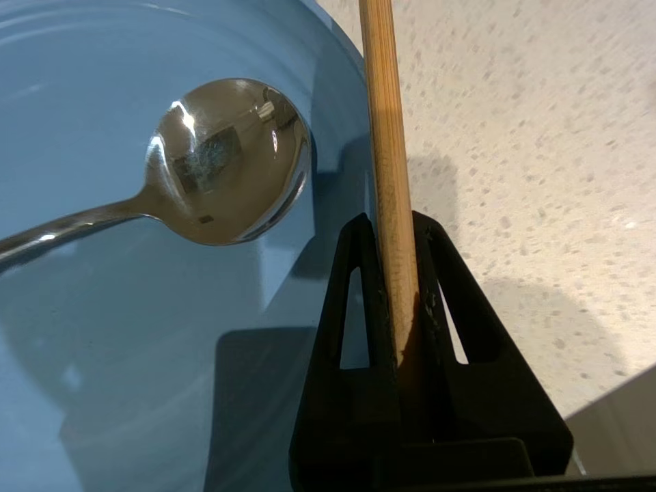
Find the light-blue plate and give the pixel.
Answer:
[66,308]

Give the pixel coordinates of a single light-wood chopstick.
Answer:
(389, 170)

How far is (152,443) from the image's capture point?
0.148 metres

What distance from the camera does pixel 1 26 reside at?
0.570 feet

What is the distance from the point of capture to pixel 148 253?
0.560 ft

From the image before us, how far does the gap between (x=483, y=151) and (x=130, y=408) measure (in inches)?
6.79

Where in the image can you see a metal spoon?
(227, 160)

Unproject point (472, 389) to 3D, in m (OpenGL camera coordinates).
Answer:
(0.026, -0.026, -0.078)

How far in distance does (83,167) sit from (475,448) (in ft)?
0.551

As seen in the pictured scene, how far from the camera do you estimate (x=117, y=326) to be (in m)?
0.163

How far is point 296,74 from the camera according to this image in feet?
0.556

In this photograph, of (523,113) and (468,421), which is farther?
(523,113)

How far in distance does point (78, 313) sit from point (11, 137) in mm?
70

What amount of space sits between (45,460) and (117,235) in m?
0.077

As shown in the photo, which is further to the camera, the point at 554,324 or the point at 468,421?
the point at 554,324

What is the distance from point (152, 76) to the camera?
0.177 meters

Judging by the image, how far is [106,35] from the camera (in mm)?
175

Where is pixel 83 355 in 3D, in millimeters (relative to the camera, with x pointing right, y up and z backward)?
(-83, -37, -157)

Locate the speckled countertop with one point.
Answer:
[579,137]

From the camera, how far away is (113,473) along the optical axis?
0.147 metres
